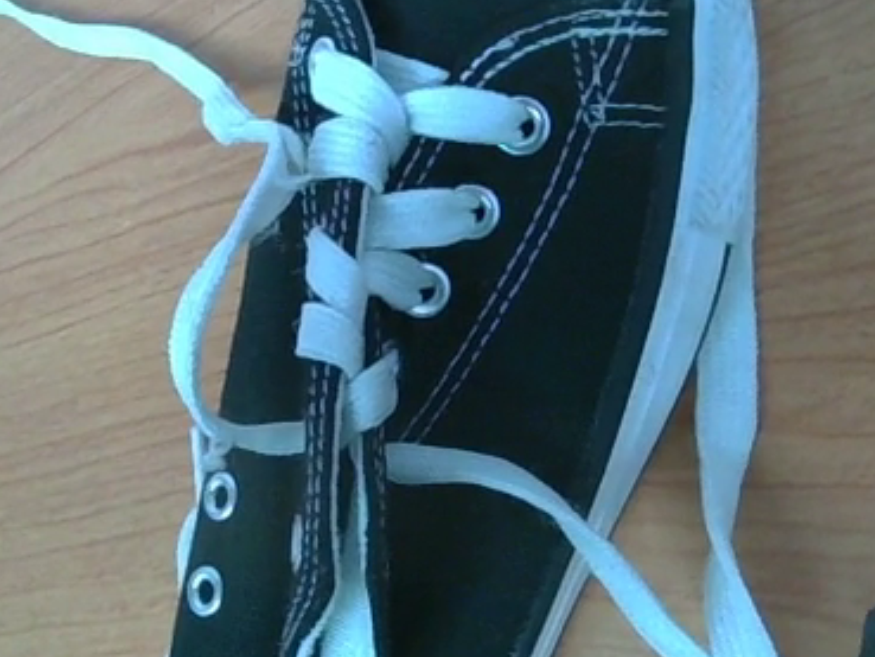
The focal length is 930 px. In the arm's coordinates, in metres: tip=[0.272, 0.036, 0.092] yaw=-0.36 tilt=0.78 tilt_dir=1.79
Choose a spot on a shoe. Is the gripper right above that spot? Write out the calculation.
Shoe: pixel (492, 228)
Where the gripper would land: (597, 569)
Offset right in the picture ≈ -0.016 m
Offset up in the picture ≈ 0.056 m
Picture right, in the arm's axes = (cos(yaw), sin(yaw)) = (cos(-0.36), sin(-0.36)) = (0.936, -0.352)
Picture up, in the arm's axes = (-sin(yaw), cos(yaw)) = (0.352, 0.936)
Move = offset right × picture right + offset up × picture up = -0.016 × (0.936, -0.352) + 0.056 × (0.352, 0.936) = (0.005, 0.058) m
Goal = tip + move = (0.272, 0.036) + (0.005, 0.058) = (0.277, 0.094) m
Distance to move = √(0.005² + 0.058²) = 0.058 m
Lined up (within 0.02 m)? 0.058 ≥ 0.02, so no
